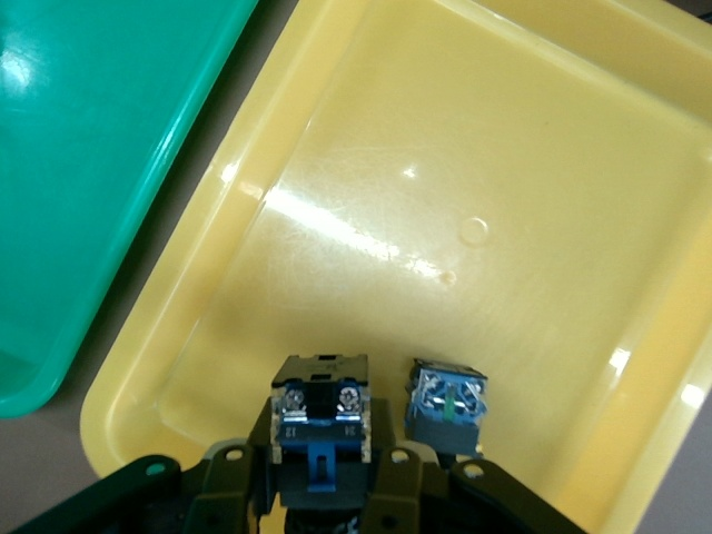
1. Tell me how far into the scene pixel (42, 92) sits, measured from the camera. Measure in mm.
232mm
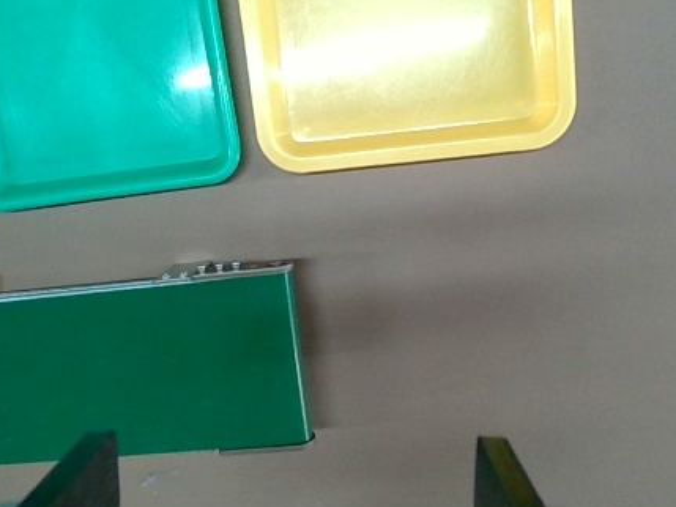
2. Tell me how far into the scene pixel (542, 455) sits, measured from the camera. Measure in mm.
588mm
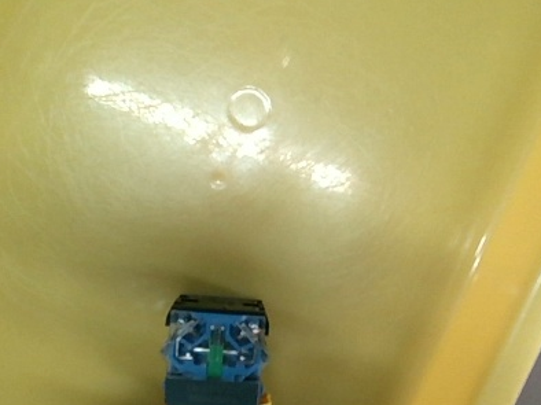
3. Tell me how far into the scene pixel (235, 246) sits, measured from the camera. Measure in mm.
208mm
